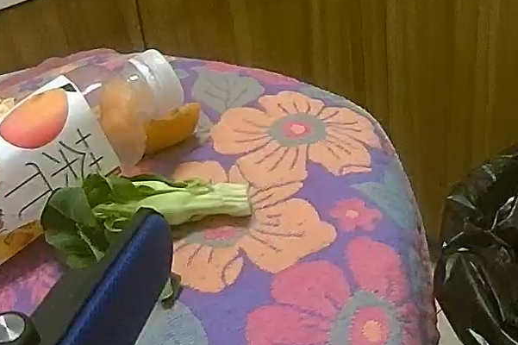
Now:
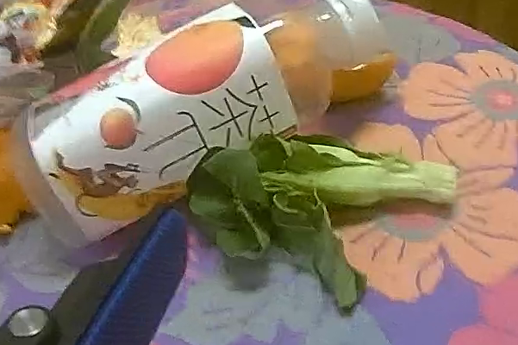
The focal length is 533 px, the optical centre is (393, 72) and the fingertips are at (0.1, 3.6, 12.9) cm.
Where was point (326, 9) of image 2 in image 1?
[133, 72]
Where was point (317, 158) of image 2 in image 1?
[135, 190]
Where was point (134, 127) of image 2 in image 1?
out of view
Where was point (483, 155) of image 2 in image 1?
[277, 175]
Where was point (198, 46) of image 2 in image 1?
[36, 110]
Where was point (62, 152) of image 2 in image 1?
out of view
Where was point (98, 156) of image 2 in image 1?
out of view
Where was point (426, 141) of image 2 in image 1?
[231, 171]
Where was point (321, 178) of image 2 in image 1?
[138, 205]
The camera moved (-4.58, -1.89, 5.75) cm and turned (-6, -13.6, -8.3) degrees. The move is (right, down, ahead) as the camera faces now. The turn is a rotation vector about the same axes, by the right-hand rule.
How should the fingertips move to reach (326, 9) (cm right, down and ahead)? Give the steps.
Same point in image 1: (133, 72)
Lens distortion: too large to triangulate
Estimated depth ≈ 25.8 cm
Right of the camera = (x - centre x) * depth / focal length = (326 - 393) * 25.8 / 533 = -3.2 cm
Down from the camera = (y - centre y) * depth / focal length = (9 - 72) * 25.8 / 533 = -3.0 cm
Offset = (right, down, depth) - fingertips = (-3.2, -3.0, 25.8) - (0.1, 3.6, 12.9) = (-3.3, -6.6, 12.9) cm
If I closed now, would that point be between the fingertips? no
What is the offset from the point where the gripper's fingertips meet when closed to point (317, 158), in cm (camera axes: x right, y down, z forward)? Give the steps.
Same point in image 1: (135, 190)
Lens distortion: too large to triangulate
Estimated depth ≈ 22.3 cm
Right of the camera = (x - centre x) * depth / focal length = (317 - 393) * 22.3 / 533 = -3.2 cm
Down from the camera = (y - centre y) * depth / focal length = (158 - 72) * 22.3 / 533 = 3.6 cm
Offset = (right, down, depth) - fingertips = (-3.2, 3.6, 22.3) - (0.1, 3.6, 12.9) = (-3.3, 0.0, 9.4) cm
If I closed now, would that point be between the fingertips? no
